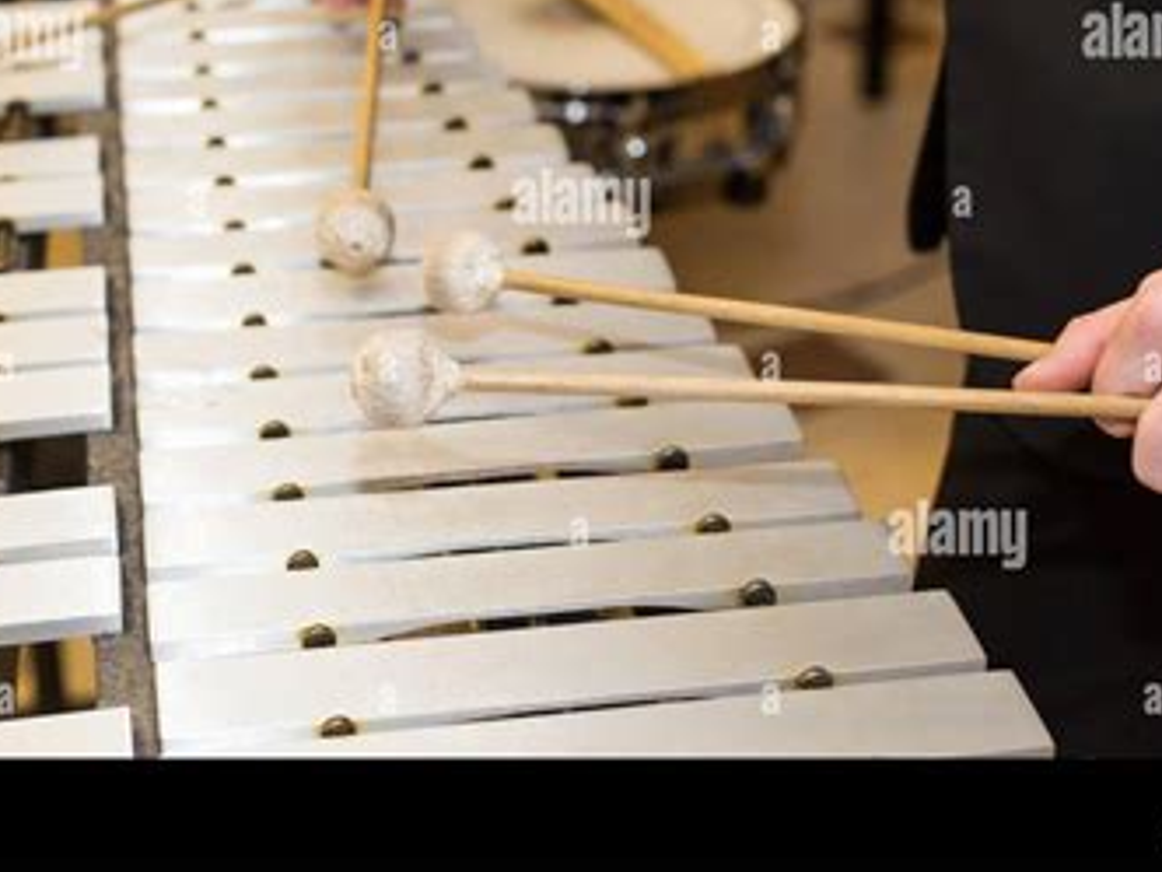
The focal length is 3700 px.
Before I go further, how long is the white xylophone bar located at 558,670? Around 0.32 metres
